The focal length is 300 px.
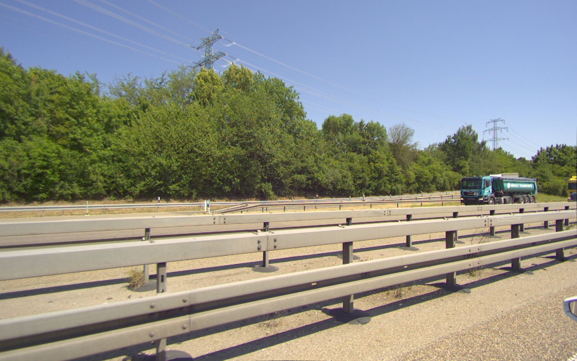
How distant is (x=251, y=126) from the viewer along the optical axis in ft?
125

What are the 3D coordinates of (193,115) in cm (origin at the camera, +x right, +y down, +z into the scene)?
(-1073, -715, 3276)

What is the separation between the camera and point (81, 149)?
27832 millimetres

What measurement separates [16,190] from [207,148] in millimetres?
16599

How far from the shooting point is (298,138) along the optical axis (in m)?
41.6

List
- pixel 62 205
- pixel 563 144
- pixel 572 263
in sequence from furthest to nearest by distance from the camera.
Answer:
1. pixel 563 144
2. pixel 62 205
3. pixel 572 263

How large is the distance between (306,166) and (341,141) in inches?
489

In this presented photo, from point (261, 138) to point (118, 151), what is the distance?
587 inches

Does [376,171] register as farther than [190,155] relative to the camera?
Yes

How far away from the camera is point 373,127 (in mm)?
57211

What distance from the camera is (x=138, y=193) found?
100ft

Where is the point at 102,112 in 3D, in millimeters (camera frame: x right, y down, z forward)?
(-19417, -6976, 30561)

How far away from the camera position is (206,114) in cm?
3321

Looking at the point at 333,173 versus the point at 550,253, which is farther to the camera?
the point at 333,173

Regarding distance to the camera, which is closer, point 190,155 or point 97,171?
point 97,171

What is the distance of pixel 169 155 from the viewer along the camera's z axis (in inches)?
1235

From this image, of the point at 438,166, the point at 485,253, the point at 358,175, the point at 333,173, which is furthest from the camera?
the point at 438,166

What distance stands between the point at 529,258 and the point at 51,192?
108 feet

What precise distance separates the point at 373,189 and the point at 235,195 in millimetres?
28370

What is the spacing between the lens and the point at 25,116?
25.7 metres

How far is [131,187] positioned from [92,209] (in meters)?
3.88

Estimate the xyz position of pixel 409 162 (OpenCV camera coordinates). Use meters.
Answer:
(24.64, -3.97, 61.28)

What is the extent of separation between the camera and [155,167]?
29.9m
